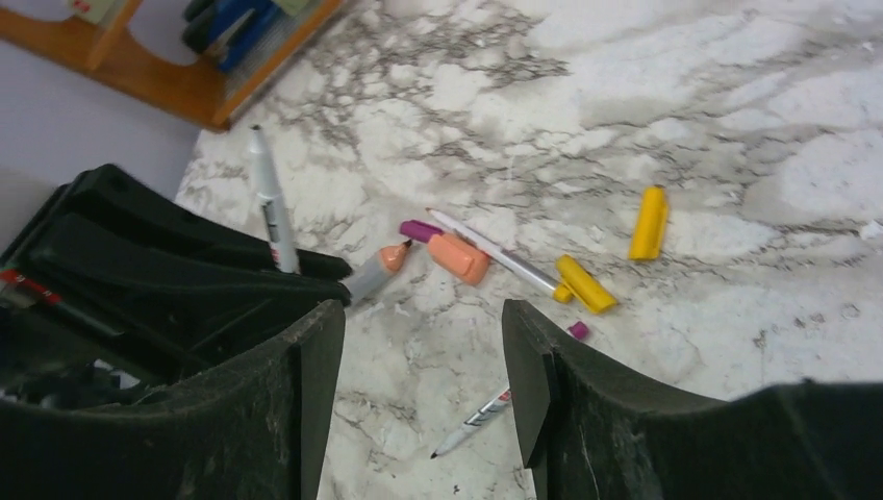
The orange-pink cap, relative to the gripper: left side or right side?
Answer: right
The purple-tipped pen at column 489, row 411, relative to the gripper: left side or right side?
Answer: right
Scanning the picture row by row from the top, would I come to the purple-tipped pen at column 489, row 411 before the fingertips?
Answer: no
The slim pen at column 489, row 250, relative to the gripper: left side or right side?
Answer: right
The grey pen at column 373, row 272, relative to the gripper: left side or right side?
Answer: left
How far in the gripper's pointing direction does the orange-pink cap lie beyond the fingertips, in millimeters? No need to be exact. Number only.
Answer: 113
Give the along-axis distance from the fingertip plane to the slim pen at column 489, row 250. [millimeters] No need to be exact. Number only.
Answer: 112
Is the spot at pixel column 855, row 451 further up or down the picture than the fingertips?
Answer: down
